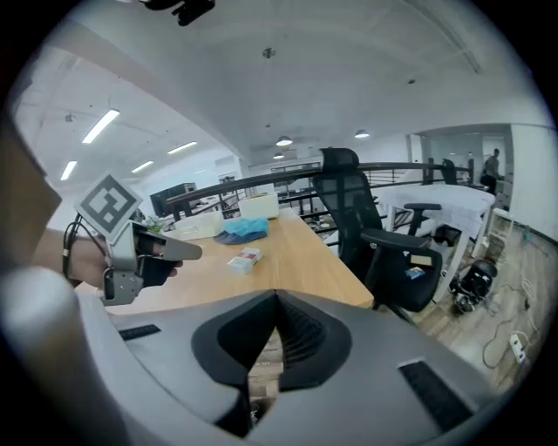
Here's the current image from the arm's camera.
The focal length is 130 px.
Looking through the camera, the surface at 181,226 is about 59 centimetres away.
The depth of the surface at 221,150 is 410 centimetres.
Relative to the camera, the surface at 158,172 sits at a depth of 403 centimetres.
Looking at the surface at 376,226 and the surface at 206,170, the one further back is the surface at 206,170.
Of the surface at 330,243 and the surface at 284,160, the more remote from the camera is the surface at 284,160.
